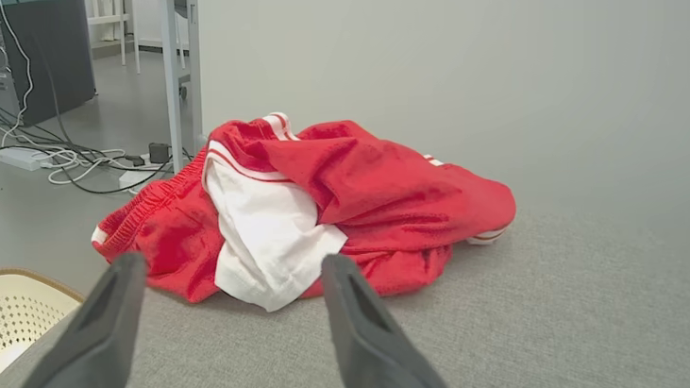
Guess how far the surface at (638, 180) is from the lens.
0.770 m.

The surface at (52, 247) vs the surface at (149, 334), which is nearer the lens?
It's the surface at (149, 334).

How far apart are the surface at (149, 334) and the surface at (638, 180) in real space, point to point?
The distance is about 0.747 m.

